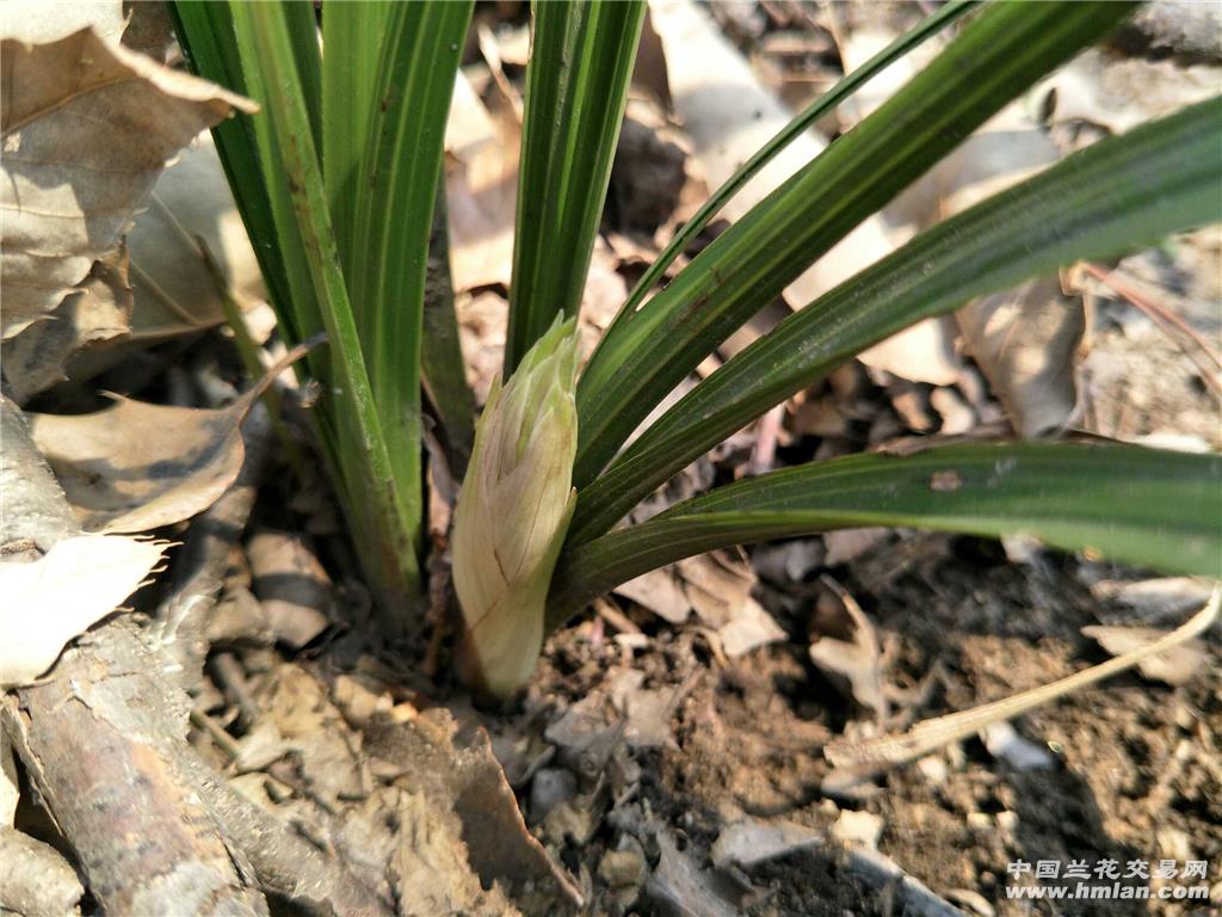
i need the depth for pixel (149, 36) The distance from the camera to pixel (149, 36) is 14.3 centimetres.
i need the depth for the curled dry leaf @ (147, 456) The distance from the camera to the curled dry leaf @ (147, 456) is 14.1 centimetres.
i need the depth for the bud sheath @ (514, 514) The distance from the camera to the bud sheath @ (514, 514) is 12.5 centimetres.
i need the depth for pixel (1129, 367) The distance from the camera to pixel (1129, 367) is 19.4 centimetres.
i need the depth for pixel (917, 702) The distance from the camera to pixel (917, 702) is 16.0 centimetres.
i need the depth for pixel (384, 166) The distance from the camera to pixel (384, 166) is 12.1 centimetres.
